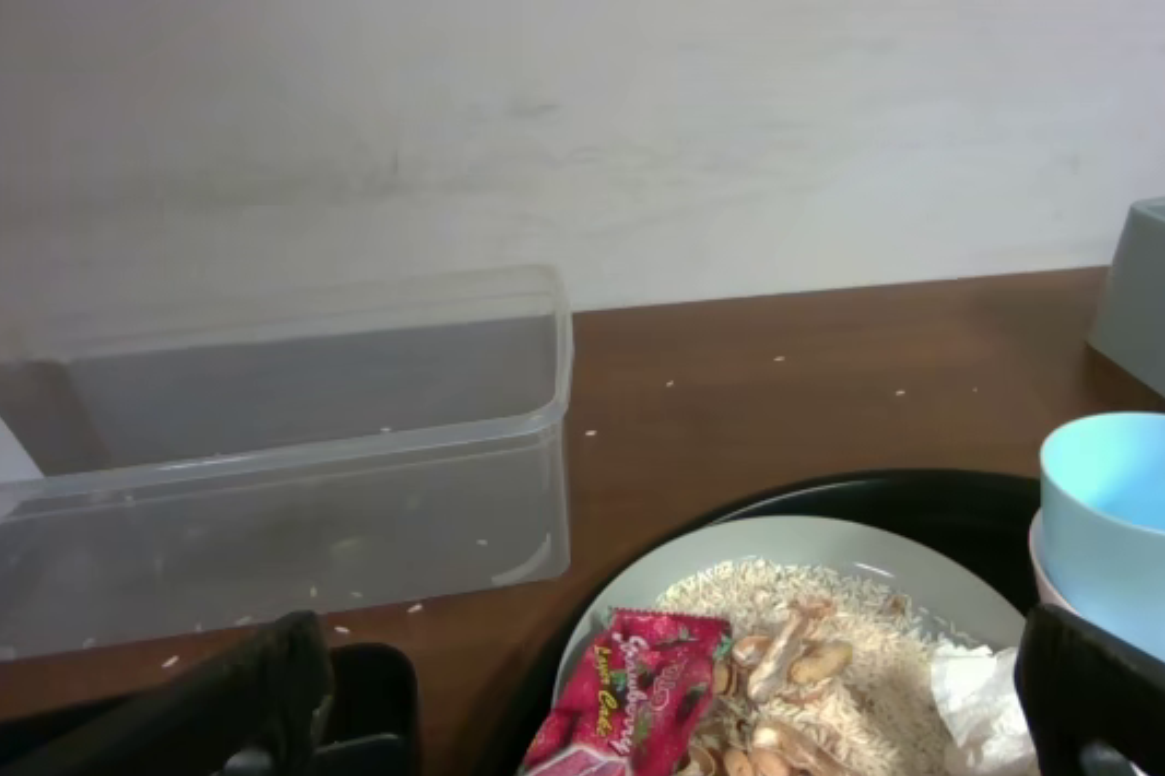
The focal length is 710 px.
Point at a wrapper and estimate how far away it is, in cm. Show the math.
Position in the image: (632, 698)
Endpoints: (571, 675), (689, 743)
Span in the image = √((689 - 571)² + (743 - 675)²) = 136 px
Physical span ≈ 4.8 cm
Distance = focal length × physical span / span in the image = 710 × 4.8 / 136 = 25.1 cm
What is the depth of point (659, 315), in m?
0.600
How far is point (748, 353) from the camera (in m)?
0.534
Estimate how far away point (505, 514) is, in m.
0.308
